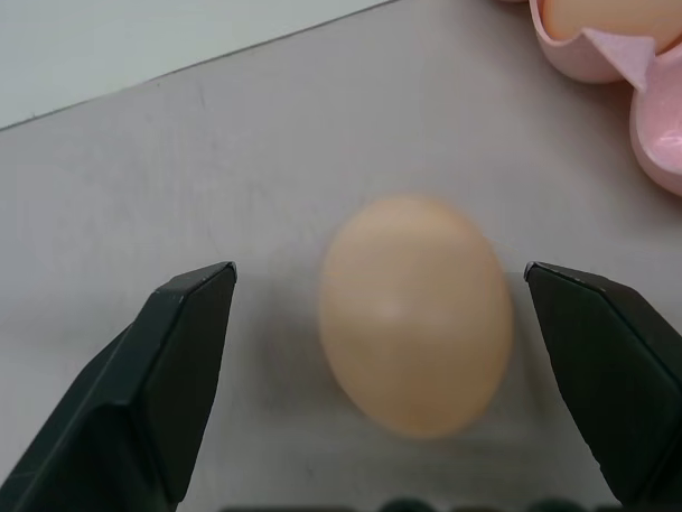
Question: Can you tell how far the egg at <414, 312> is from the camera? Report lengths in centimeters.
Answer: 8.2 centimeters.

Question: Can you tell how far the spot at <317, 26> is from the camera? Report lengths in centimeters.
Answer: 15.9 centimeters.

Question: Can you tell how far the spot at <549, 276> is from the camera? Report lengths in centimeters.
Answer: 9.4 centimeters.

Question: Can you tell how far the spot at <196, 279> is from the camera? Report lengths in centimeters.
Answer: 8.7 centimeters.

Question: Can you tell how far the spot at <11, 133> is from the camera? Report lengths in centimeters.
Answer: 14.4 centimeters.

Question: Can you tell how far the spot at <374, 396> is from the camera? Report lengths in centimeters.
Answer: 8.6 centimeters.

